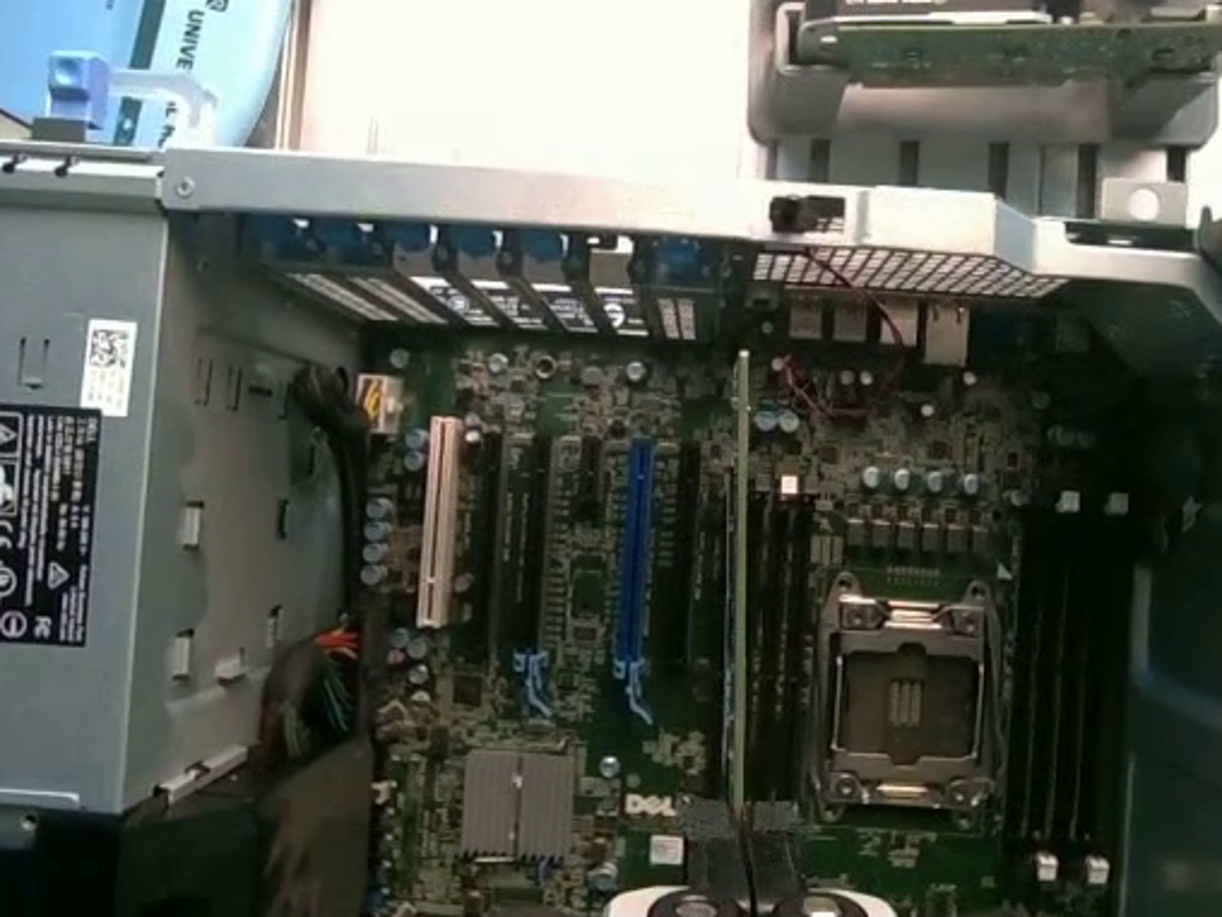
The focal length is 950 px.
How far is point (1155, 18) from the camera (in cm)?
34.1
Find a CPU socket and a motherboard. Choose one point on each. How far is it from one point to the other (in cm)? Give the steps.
CPU socket: pixel (905, 742), depth ≈ 39.1 cm
Motherboard: pixel (672, 576), depth ≈ 39.6 cm
Difference across the image ≈ 11.8 cm
Depth difference = 39.6 − 39.1 = 0.5 cm
Straight-line distance = √(difference across the image² + depth difference²) = √(11.8² + 0.5²) = 11.8 cm
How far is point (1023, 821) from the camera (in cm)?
39.0
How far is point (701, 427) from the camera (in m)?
0.40
